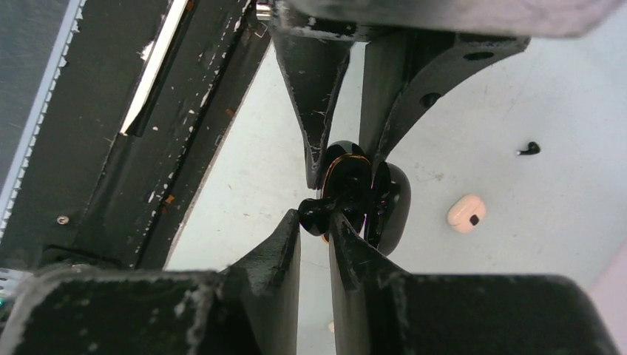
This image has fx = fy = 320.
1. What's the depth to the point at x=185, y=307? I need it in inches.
1.3
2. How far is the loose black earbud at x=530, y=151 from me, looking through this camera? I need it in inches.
17.4
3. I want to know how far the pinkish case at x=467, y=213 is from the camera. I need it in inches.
16.7
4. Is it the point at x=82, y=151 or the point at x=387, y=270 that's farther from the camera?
point at x=82, y=151
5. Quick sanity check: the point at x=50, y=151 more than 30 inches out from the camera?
No.
